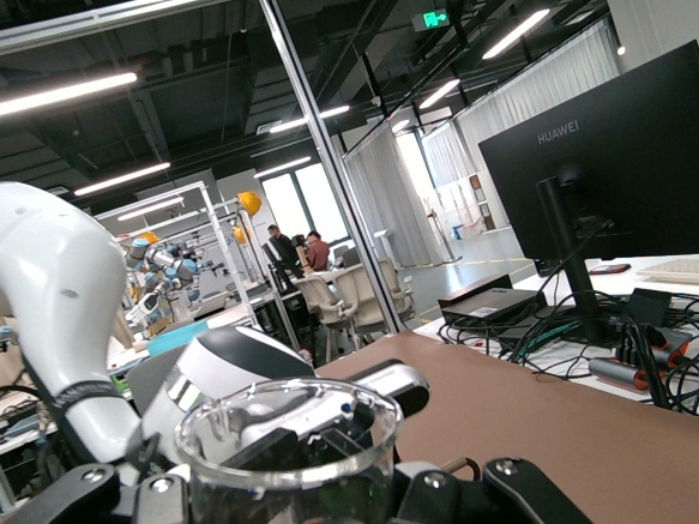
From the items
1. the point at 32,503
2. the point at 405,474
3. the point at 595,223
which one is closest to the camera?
the point at 32,503

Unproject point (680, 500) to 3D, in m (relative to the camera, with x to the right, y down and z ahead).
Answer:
(0.328, 0.237, 0.460)

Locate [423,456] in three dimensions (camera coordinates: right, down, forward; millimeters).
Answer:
(114, 298, 707)

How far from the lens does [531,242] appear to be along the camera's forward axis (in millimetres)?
1102

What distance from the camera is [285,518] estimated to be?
9.8 centimetres

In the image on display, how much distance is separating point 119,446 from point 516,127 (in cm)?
94.5

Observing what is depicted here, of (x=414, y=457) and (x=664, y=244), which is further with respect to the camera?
(x=664, y=244)

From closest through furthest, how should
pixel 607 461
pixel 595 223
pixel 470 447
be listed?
pixel 607 461, pixel 470 447, pixel 595 223

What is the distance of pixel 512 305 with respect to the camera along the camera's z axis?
3.787 ft

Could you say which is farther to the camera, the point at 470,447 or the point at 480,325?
the point at 480,325

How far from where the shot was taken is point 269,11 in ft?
4.49

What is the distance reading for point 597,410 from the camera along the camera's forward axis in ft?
2.17

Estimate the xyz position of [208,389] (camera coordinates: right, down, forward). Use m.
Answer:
(-0.104, 0.093, 0.336)

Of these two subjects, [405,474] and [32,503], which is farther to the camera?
[405,474]

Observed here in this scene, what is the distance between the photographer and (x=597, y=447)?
580 millimetres

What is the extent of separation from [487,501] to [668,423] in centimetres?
62.0

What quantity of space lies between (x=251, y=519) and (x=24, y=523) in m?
0.04

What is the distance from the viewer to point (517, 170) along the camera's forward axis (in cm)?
104.1

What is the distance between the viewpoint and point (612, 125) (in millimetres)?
794

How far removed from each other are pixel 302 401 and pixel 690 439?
23.18 inches

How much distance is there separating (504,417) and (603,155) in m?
0.49

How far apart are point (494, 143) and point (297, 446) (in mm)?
1069

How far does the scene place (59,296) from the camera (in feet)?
1.38
